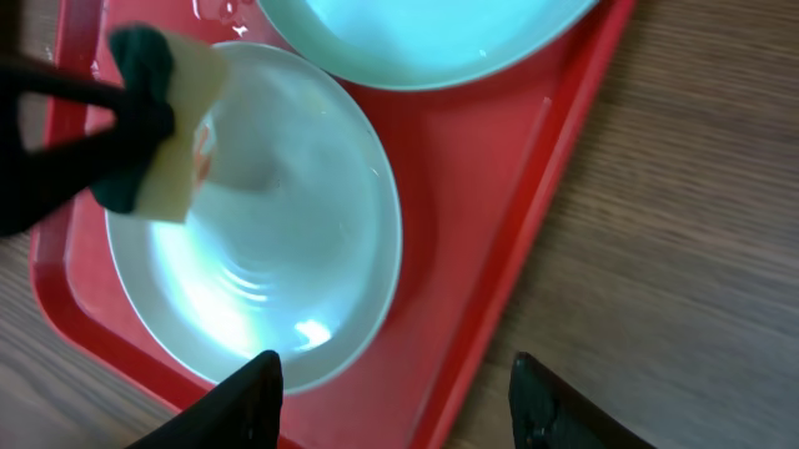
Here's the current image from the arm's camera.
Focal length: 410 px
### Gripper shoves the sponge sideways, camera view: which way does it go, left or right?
Left

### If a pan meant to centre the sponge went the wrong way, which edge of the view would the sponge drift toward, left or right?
Left

